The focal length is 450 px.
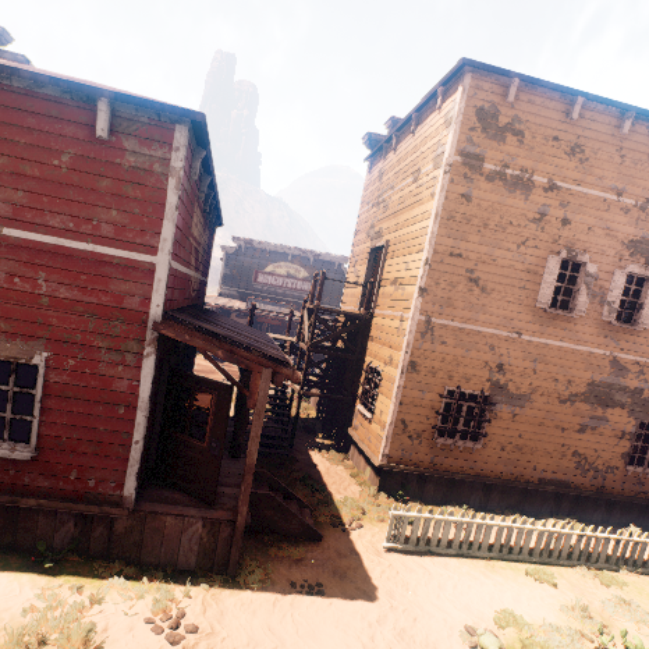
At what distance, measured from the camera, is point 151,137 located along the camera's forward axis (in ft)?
21.5

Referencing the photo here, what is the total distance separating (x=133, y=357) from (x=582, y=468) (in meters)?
12.7

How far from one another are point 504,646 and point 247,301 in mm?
27713

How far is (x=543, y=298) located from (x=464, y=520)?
631cm

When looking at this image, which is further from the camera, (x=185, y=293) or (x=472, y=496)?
(x=472, y=496)

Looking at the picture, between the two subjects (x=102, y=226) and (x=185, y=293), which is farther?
(x=185, y=293)

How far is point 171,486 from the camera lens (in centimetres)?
787

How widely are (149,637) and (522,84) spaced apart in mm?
13896

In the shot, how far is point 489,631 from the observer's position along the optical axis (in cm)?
707

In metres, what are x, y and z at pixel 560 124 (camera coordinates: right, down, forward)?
(5.89, -4.98, 12.22)

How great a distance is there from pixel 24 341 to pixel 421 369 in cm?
903

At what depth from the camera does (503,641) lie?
704 centimetres

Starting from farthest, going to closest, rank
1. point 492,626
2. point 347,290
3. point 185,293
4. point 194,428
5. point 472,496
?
point 347,290, point 472,496, point 194,428, point 185,293, point 492,626

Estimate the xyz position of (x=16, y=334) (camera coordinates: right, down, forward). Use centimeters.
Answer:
(-463, 16, 635)

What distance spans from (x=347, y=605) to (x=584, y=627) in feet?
14.4

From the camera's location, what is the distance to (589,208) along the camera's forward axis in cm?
1257

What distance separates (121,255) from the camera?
6571mm

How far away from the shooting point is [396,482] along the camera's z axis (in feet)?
39.9

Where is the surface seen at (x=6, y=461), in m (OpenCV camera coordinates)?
(-4.95, 2.13, 6.41)

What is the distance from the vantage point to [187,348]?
12.2 meters

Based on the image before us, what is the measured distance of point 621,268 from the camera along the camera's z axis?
12.9 m

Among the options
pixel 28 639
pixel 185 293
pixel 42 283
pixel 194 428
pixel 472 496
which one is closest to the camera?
pixel 28 639

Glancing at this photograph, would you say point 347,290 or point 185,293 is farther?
point 347,290
